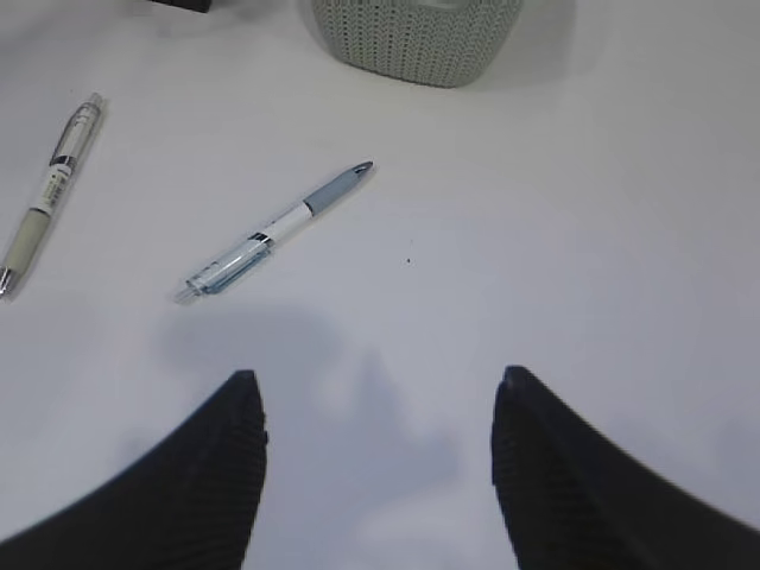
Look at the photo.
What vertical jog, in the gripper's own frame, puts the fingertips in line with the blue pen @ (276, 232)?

down: 54 mm

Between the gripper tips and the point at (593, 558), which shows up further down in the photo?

the point at (593, 558)

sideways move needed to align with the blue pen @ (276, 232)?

left: 55 mm

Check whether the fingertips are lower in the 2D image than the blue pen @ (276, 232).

yes

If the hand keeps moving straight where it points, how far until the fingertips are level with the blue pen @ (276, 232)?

224 mm

